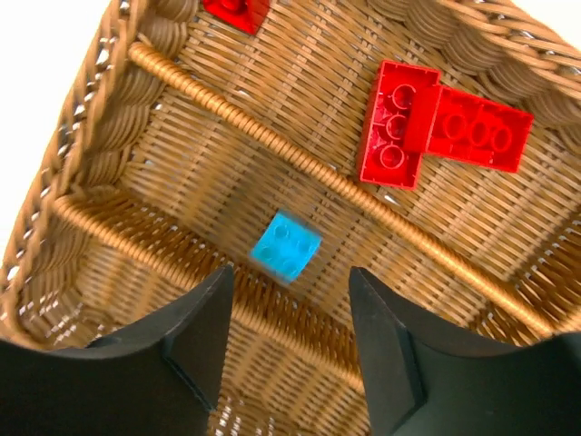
- Suppose the left side of the image were blacked out. Would the red lego located at (457, 124) be hidden?
a) no
b) yes
- a) no
- Compared with panning left, does panning the camera right carry less or more chance of the wicker tray located at (164, 177) blocking the middle of the view?
a) more
b) less
- b) less
